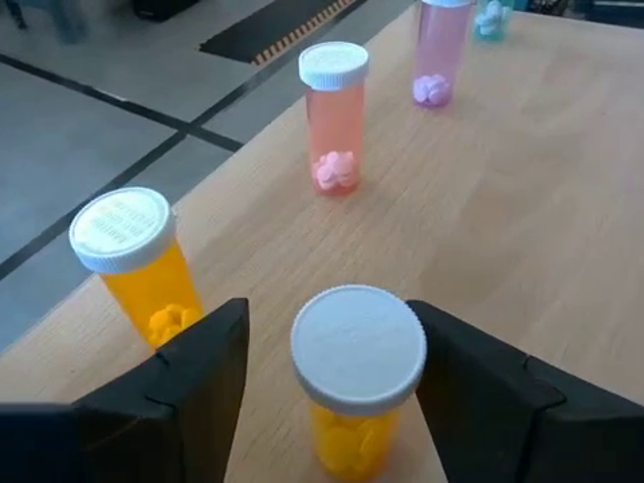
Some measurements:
> Before I go further, how long is the light pink bottle @ <332, 121>?
6.6 cm, roughly.
> Determine whether the light pink bottle @ <332, 121> is narrower than 4 cm. Yes or no?
yes
> Say the depth of the orange bottle @ <132, 262>.
Approximately 10.9 cm.
> Distance from camera: which is greater, the deep pink bottle @ <440, 54> or the light pink bottle @ <332, 121>?
It's the deep pink bottle.
